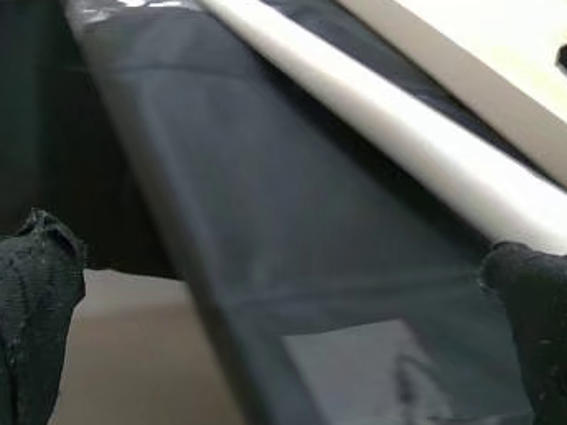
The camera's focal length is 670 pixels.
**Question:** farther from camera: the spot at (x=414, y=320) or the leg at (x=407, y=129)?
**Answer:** leg at (x=407, y=129)

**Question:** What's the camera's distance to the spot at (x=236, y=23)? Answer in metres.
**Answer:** 0.505

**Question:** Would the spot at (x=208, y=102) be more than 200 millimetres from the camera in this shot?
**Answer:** Yes

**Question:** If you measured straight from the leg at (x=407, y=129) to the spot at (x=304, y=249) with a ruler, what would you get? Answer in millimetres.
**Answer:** 106

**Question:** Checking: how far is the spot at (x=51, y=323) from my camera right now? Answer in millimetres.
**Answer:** 88

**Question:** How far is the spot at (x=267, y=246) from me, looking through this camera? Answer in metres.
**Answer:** 0.305

